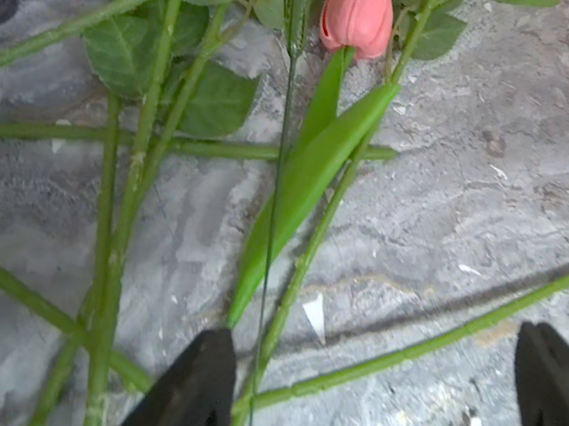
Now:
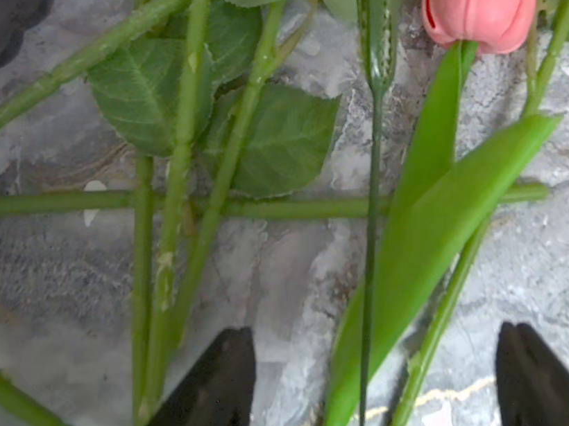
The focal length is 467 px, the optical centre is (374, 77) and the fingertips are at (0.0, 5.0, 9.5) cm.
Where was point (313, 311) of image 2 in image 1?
[228, 226]
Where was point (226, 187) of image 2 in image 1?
[173, 128]
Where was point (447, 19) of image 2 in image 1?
[336, 29]
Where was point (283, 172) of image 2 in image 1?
[214, 123]
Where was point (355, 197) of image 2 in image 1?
[265, 147]
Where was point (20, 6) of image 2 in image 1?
out of view
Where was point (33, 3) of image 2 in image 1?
out of view
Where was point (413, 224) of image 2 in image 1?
[305, 158]
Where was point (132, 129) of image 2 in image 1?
[112, 75]
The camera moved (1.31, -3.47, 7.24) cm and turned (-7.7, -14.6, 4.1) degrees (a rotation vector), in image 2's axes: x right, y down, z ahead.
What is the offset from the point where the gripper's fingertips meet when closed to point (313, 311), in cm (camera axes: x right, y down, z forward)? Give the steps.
Match in image 1: (228, 226)
Lens distortion: small
Corrected for the turn = (228, 226) rotated by (7.7, 14.6, -4.1) degrees = (362, 160)
Shift in y = 160 - 311 = -151 px
Pixels from centre = 160 - 77 = 83 px
Depth = (focal length * move down - pixels from centre * move ahead) / shift = (467 * (-3.47) - 83 * 7.24) / (-151) = (-1620.49 - 600.92) / (-151) = -2221.41 / (-151) = 14.7 cm
Right of the camera ≈ -1.9 cm
Down from the camera ≈ 6.9 cm
Offset = (right, down, depth) - fingertips = (-1.9, 6.9, 14.7) - (0.0, 5.0, 9.5) = (-1.9, 1.9, 5.2) cm
Would closing now pinch that exact spot? no
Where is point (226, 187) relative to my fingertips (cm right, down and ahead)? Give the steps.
Match in image 1: (173, 128)
Lens distortion: small
Corrected for the turn = (173, 128) rotated by (7.7, 14.6, -4.1) degrees = (305, 72)
Shift in y = 72 - 187 = -115 px
Pixels from centre = 72 - 77 = -5 px
Depth = (focal length * move down - pixels from centre * move ahead) / shift = (467 * (-3.47) - (-5) * 7.24) / (-115) = (-1620.49 - (-36.2)) / (-115) = -1584.29 / (-115) = 13.8 cm
Right of the camera ≈ -4.3 cm
Down from the camera ≈ 3.0 cm
Offset = (right, down, depth) - fingertips = (-4.3, 3.0, 13.8) - (0.0, 5.0, 9.5) = (-4.3, -2.0, 4.3) cm
Would closing now pinch that exact spot? no
